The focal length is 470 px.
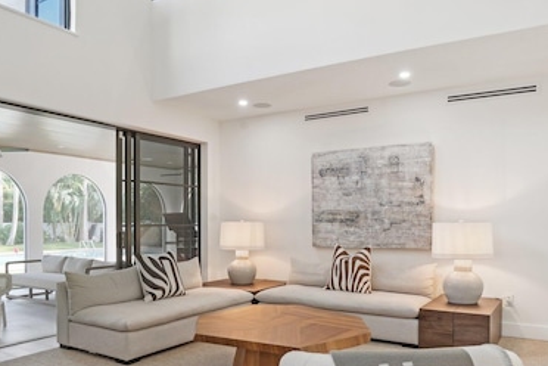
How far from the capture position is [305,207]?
5849 millimetres

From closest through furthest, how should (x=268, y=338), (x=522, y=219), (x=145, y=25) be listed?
(x=268, y=338) → (x=522, y=219) → (x=145, y=25)

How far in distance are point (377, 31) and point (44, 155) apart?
733 cm

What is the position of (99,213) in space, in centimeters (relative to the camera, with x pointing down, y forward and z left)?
(70, 1050, 394)

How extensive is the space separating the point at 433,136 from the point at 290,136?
5.83 feet

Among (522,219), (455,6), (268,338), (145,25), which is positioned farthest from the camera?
(145,25)

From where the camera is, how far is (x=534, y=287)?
177 inches

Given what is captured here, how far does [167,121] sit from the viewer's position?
227 inches

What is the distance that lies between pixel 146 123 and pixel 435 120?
10.6ft

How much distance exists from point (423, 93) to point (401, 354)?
4.01 meters

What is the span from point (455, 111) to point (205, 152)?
320 centimetres

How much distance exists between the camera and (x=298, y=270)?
540cm

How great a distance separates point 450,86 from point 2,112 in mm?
5064

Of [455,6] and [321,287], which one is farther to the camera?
[321,287]

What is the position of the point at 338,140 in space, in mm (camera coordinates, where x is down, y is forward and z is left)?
(-489, 5698, -771)

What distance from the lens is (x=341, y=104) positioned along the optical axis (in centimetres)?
569

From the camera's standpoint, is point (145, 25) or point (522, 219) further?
point (145, 25)

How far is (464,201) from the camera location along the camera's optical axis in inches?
193

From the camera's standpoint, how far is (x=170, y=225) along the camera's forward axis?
591 centimetres

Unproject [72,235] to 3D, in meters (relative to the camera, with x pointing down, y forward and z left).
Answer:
(1.14, 9.91, 4.31)

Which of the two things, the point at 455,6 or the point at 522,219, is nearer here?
the point at 455,6

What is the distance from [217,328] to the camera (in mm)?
3213

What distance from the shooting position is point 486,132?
15.9ft
